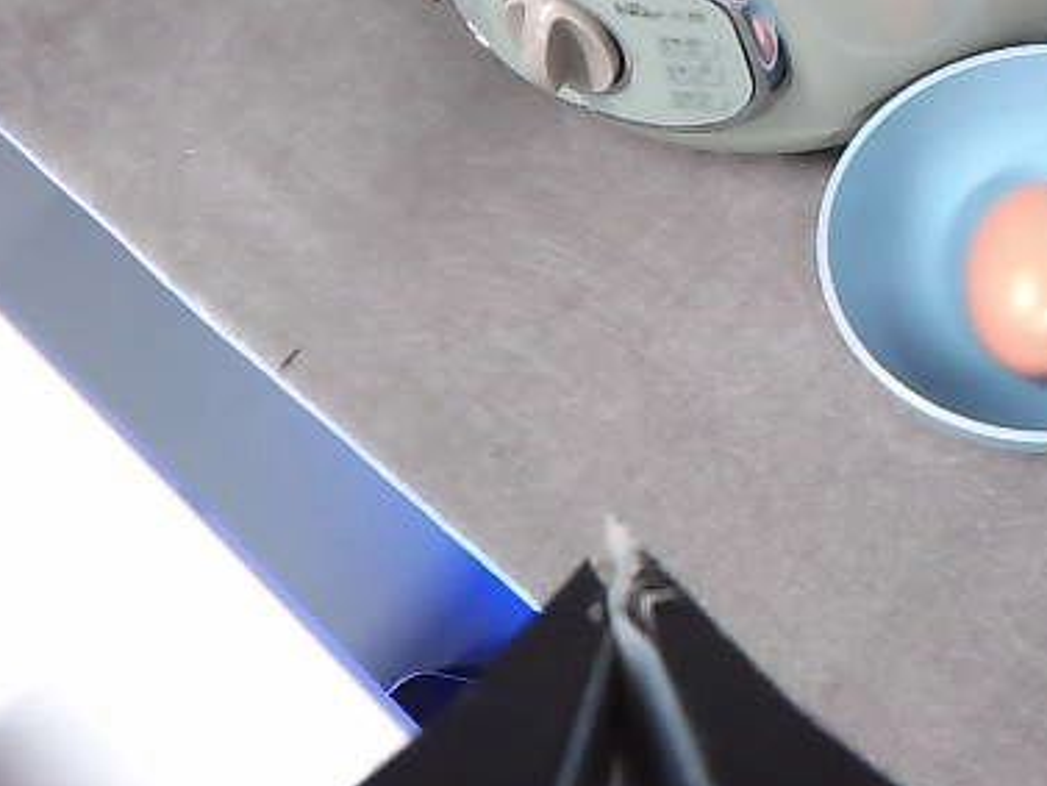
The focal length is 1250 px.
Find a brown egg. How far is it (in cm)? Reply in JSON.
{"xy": [1040, 265], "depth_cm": 34.9}
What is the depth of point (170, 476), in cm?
45.3
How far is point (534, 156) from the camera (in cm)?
45.4
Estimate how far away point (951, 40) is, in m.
0.360
